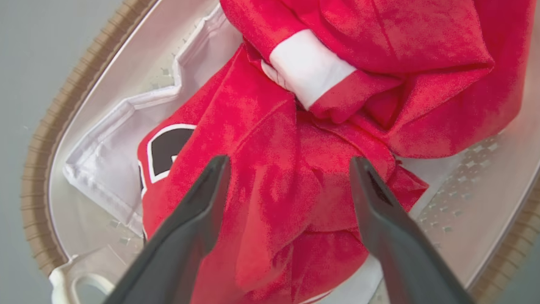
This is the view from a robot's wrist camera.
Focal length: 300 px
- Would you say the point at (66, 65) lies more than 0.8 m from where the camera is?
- No.
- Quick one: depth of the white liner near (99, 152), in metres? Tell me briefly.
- About 0.181 m from the camera.
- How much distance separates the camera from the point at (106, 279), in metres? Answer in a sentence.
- The point at (106, 279) sits about 0.159 m away.
